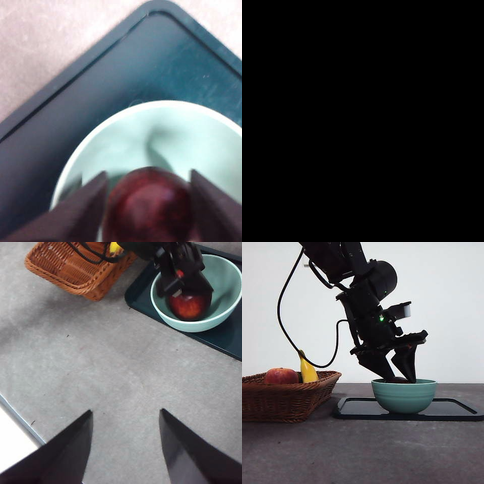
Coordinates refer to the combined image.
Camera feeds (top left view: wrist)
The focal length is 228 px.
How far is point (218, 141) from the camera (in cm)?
13.7
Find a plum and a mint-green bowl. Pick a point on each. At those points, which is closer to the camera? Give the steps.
Plum: pixel (150, 206), depth ≈ 10.2 cm
Mint-green bowl: pixel (211, 141), depth ≈ 14.1 cm
Compare the depths: 10.2 < 14.1
Answer: plum
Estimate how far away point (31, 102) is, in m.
0.177
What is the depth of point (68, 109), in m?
0.181
